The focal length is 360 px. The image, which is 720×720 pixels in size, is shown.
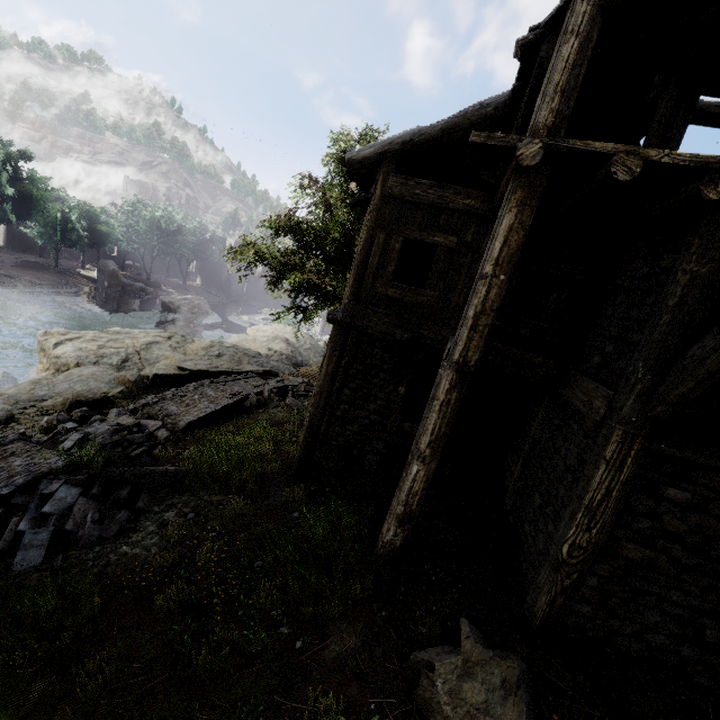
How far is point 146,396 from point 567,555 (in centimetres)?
1457

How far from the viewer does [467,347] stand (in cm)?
489

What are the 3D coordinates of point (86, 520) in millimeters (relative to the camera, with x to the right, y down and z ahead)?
(-4786, 2801, 6289)

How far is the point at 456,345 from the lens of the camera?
5.02 metres

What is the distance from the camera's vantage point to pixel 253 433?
11.3 m

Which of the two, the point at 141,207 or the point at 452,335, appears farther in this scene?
the point at 141,207

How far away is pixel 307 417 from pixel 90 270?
169ft

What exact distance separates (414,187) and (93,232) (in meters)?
53.3

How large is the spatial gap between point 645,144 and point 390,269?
483 centimetres

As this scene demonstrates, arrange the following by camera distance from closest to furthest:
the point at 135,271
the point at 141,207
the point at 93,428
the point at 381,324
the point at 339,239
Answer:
the point at 381,324 → the point at 93,428 → the point at 339,239 → the point at 141,207 → the point at 135,271

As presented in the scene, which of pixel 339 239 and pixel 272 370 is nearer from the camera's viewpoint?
pixel 339 239

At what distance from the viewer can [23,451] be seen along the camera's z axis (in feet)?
26.2

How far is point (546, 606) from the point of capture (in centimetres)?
498

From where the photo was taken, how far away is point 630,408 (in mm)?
4445

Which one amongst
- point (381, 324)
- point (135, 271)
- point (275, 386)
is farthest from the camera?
point (135, 271)

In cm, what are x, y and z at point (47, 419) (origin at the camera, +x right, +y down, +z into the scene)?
(-875, 165, 1009)

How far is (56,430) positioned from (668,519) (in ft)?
40.7

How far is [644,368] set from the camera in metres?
4.38

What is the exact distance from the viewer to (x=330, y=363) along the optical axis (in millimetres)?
8094

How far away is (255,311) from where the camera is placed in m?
69.7

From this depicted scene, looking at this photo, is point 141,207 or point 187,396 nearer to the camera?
point 187,396

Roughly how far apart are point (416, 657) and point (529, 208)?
18.1ft

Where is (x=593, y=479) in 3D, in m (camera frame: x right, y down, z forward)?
(3.02, 1.55, 4.66)
